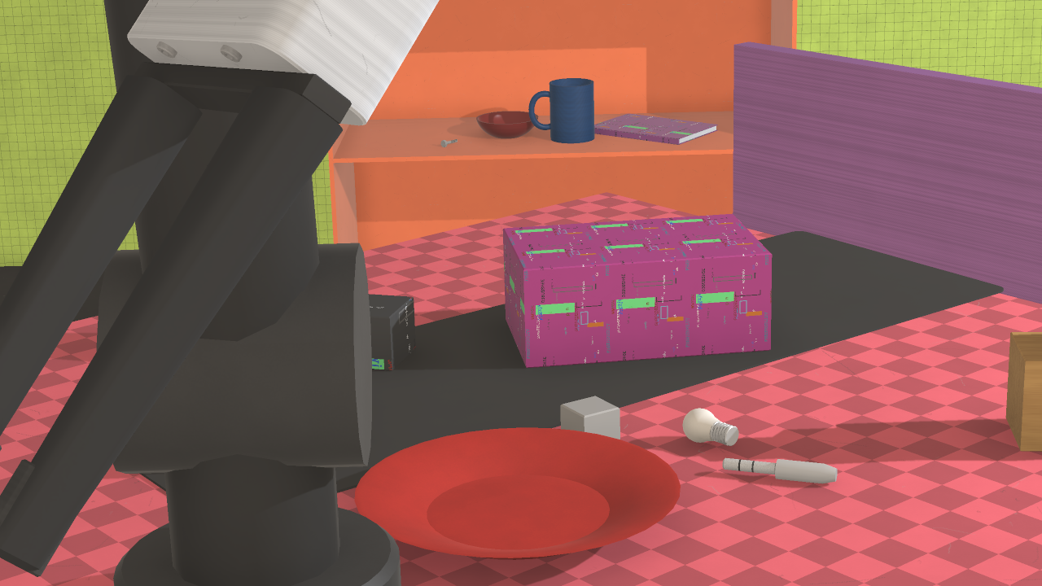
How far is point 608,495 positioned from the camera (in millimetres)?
1006

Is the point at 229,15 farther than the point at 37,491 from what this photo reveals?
Yes

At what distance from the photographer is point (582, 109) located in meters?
3.099

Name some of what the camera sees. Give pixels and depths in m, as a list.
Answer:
- plug (785, 470): 1.026 m
- cube (591, 417): 1.067 m

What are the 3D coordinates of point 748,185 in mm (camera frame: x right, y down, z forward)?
(211, -99, 1750)

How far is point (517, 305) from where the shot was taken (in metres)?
1.235

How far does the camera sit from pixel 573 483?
1025 mm

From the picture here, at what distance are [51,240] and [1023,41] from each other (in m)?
4.019

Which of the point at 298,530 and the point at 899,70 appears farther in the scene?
the point at 899,70

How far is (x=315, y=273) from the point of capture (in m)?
0.815

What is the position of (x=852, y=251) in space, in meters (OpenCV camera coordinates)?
(0.254, -0.032, 1.446)

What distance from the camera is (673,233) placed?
4.144 ft

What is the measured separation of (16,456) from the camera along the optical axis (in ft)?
3.592

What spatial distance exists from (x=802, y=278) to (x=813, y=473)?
1.242 feet

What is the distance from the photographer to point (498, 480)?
40.62 inches

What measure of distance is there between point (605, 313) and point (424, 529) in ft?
0.935

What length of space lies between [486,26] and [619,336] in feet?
6.990

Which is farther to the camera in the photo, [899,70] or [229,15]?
[899,70]
